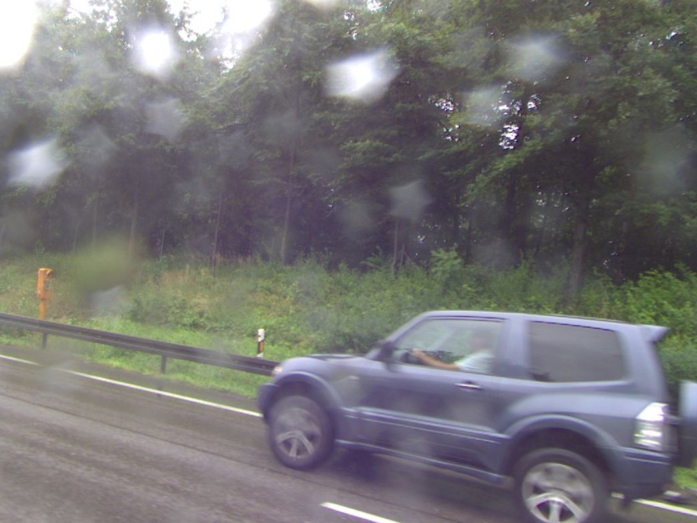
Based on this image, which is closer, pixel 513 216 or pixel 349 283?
pixel 349 283

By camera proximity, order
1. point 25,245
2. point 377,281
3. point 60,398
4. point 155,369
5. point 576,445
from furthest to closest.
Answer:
point 25,245 > point 377,281 > point 155,369 > point 60,398 > point 576,445

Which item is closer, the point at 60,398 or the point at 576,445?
the point at 576,445

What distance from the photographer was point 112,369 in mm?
13869

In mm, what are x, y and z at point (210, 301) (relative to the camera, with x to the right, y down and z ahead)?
(-3776, 1062, 17714)

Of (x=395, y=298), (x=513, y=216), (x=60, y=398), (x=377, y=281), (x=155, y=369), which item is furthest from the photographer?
(x=513, y=216)

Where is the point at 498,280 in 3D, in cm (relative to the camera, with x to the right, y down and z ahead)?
(392, 52, 1799)

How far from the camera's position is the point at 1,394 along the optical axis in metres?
8.39

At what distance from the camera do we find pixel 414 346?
14636 mm

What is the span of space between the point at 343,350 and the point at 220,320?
3.83 metres

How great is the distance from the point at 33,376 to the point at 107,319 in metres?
8.34

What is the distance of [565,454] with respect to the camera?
5.61 meters

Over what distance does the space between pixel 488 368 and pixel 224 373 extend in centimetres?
861

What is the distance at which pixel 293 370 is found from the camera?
12322 mm

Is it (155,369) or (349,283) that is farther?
(349,283)

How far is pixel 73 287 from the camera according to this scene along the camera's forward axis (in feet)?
71.2

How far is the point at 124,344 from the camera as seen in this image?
14322 millimetres

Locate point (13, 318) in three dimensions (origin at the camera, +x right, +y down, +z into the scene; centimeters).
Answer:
(-869, 140, 1622)

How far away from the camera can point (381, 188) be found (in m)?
19.9

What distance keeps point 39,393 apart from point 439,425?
5901mm

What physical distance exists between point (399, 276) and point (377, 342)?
5.17 meters

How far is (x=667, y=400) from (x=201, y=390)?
904 cm

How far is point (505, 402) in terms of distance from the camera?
5956mm
